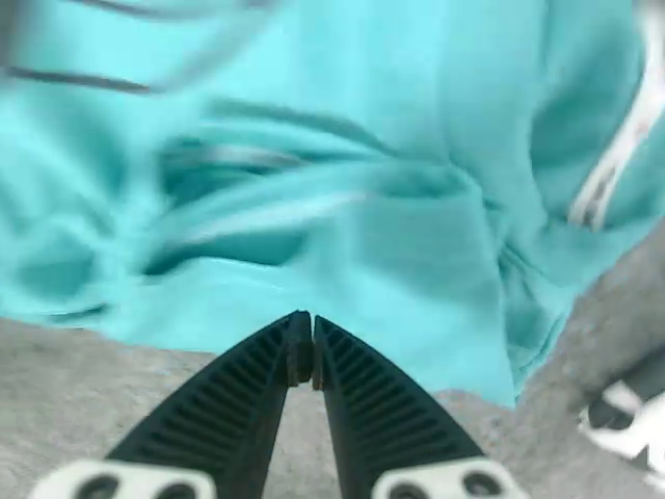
The camera sees the spot at pixel 187,76 at a depth of thirteen centimetres.
Comparing the spot at pixel 264,46 with the spot at pixel 189,400, the nearer to the camera is the spot at pixel 189,400.
Of the spot at pixel 165,129 and the spot at pixel 430,403, the more remote from the camera is the spot at pixel 165,129.
The spot at pixel 502,481 appears at a camera distance of seven centimetres.
The vector from the spot at pixel 264,46 to the spot at pixel 430,403 has a length of ten centimetres.
